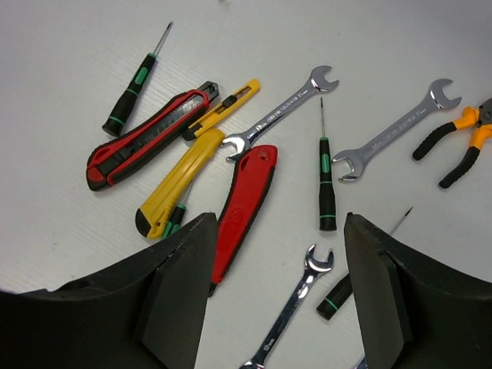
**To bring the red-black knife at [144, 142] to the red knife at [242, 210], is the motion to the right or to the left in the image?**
right

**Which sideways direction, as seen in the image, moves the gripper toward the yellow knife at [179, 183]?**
left

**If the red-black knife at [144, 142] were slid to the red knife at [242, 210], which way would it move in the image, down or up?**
down

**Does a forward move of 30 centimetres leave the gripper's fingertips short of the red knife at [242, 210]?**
no

